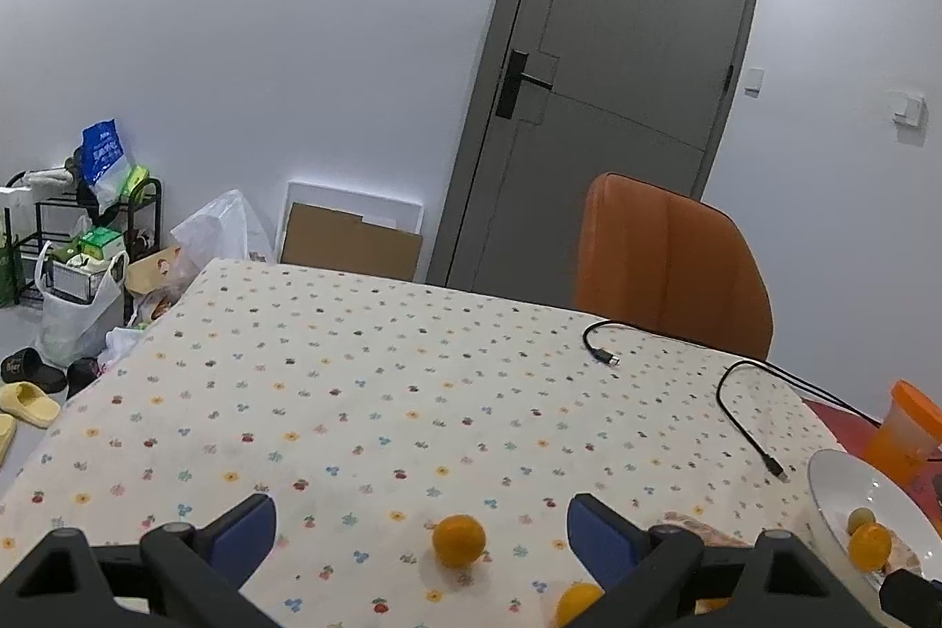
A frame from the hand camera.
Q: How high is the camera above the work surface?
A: 19.6 centimeters.
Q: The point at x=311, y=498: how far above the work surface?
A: 0.0 centimeters.
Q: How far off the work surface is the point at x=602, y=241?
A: 7.1 centimeters.
